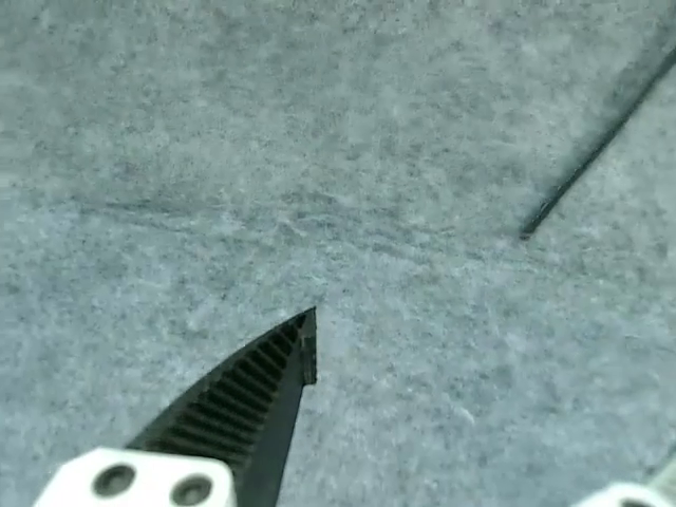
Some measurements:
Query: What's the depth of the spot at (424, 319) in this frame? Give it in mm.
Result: I'd say 168 millimeters.
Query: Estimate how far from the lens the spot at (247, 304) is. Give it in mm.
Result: Depth: 174 millimeters.
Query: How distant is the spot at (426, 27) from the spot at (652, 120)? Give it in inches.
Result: roughly 3.5 inches
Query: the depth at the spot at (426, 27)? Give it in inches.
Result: 7.3 inches from the camera.
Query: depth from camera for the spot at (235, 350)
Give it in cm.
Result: About 17.3 centimeters.
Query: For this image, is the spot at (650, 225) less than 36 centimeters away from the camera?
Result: Yep.
